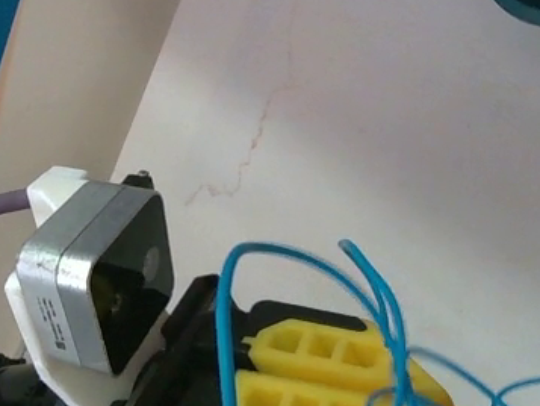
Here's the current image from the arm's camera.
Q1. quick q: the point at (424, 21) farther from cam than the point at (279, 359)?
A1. Yep.

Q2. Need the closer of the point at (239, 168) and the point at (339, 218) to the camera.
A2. The point at (339, 218).

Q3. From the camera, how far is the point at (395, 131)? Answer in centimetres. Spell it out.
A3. Thirty-seven centimetres.

